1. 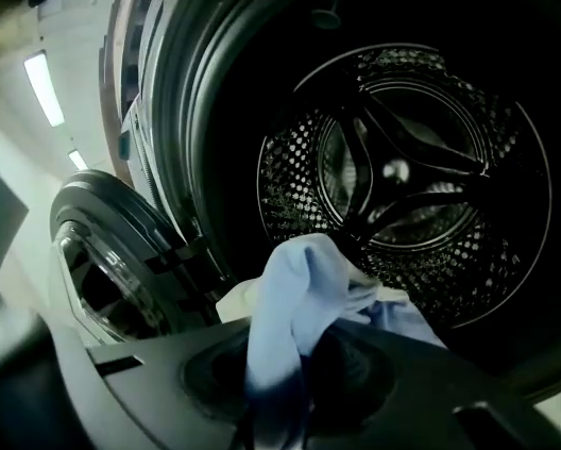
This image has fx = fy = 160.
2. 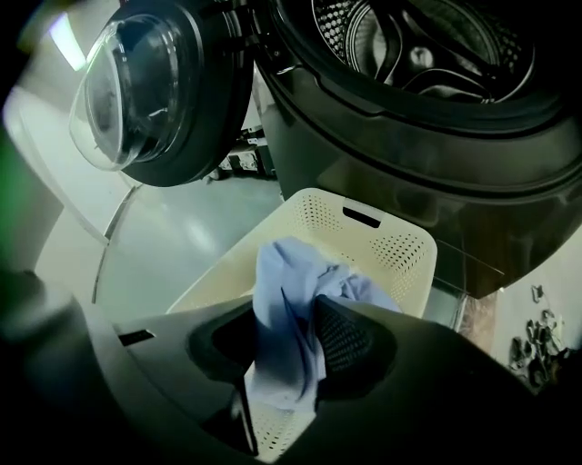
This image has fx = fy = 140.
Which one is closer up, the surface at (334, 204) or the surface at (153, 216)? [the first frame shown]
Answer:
The surface at (153, 216) is the nearer one.
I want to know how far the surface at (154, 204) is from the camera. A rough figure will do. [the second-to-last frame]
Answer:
That's 20cm.
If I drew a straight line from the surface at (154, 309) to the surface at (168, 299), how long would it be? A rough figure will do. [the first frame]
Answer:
~4cm
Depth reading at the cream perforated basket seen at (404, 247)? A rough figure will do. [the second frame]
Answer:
About 18cm.
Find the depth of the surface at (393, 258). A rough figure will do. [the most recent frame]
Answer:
Depth: 20cm.
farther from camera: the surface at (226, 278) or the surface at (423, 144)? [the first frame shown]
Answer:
The surface at (423, 144).
